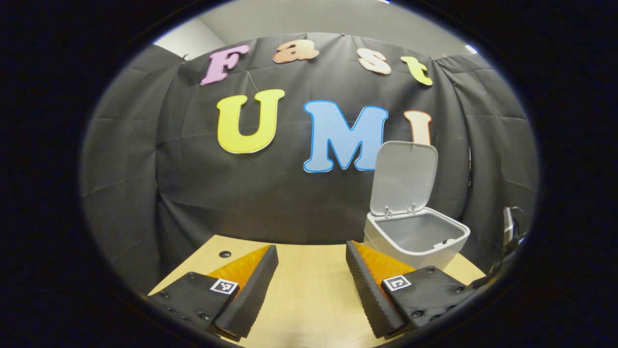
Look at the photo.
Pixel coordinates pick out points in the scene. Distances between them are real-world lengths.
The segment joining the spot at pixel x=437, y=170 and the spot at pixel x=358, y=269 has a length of 91.2 cm.
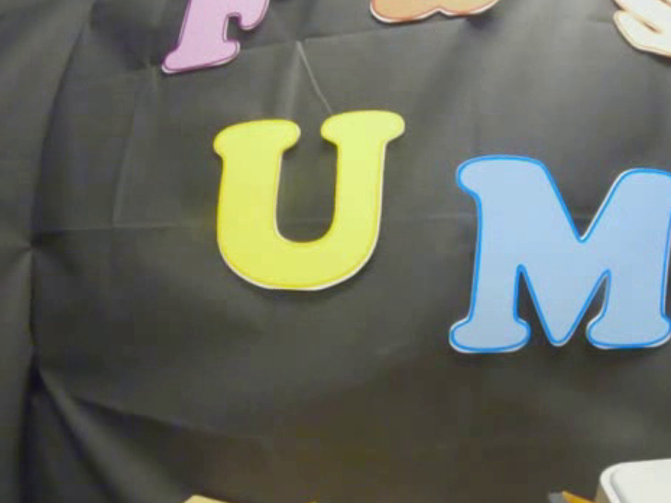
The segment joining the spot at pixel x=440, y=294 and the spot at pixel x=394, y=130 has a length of 33.2 cm.
